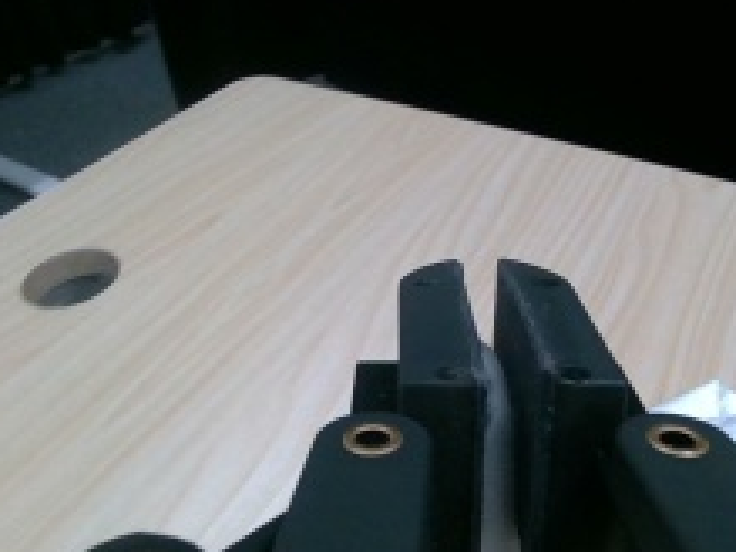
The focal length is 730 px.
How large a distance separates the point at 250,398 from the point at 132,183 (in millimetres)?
209

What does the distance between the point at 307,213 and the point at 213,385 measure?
13.5 centimetres

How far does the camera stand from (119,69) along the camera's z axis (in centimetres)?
243.4

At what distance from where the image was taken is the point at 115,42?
2576 mm

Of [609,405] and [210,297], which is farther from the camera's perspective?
[210,297]

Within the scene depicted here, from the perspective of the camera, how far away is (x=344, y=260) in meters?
0.39

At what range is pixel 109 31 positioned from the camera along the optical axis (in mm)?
2537

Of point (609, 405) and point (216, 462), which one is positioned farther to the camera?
point (216, 462)

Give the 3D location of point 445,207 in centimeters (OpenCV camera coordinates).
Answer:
(4.5, -4.0, 41.9)

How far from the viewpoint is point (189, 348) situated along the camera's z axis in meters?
0.34

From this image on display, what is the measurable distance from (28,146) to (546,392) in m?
2.22

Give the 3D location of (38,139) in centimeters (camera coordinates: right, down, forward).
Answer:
(-91.3, -38.0, 208.6)

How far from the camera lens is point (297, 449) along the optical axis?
28.9 cm

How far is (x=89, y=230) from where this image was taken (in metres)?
0.43

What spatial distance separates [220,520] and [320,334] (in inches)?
3.97

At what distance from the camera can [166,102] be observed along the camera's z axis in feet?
7.27

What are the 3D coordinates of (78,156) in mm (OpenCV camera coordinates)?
(-766, -319, 1991)

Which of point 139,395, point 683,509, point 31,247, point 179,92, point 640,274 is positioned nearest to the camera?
point 683,509

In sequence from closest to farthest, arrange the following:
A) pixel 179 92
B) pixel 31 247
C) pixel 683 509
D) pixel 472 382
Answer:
pixel 683 509, pixel 472 382, pixel 31 247, pixel 179 92

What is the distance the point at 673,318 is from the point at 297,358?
17.6 cm

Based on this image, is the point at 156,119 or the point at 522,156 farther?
the point at 156,119

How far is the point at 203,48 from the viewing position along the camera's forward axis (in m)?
1.58

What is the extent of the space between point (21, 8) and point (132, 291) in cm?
224.5
